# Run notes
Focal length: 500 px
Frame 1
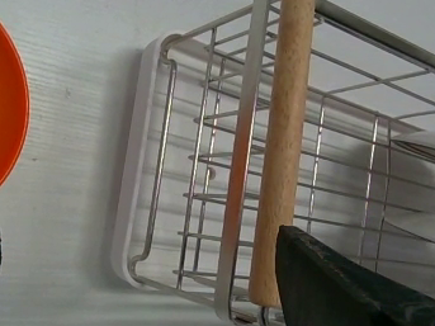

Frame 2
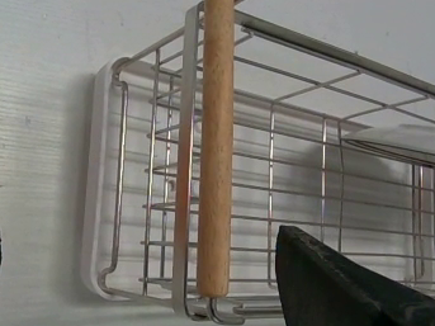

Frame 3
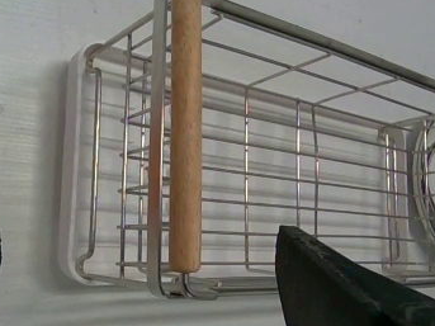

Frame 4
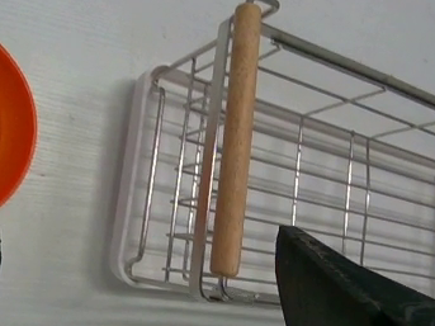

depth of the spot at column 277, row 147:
50.1 cm
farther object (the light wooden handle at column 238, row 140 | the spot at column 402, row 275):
the spot at column 402, row 275
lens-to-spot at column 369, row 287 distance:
9.7 cm
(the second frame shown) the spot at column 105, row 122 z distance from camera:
36.6 cm
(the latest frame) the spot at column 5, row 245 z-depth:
35.0 cm
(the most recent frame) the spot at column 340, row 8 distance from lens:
59.1 cm
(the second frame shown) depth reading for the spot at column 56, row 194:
35.9 cm
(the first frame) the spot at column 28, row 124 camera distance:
32.0 cm
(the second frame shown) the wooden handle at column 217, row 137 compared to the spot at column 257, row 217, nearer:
the wooden handle at column 217, row 137
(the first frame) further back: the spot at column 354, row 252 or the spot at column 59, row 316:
the spot at column 354, row 252
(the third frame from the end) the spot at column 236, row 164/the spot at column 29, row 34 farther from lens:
the spot at column 236, row 164
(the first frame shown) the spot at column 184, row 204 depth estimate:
38.2 cm
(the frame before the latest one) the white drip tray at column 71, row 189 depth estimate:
35.4 cm
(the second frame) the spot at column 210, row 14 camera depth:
24.2 cm
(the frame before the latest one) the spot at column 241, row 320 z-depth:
47.3 cm
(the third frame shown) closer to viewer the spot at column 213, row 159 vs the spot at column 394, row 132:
the spot at column 213, row 159
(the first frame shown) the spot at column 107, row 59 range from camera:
35.6 cm
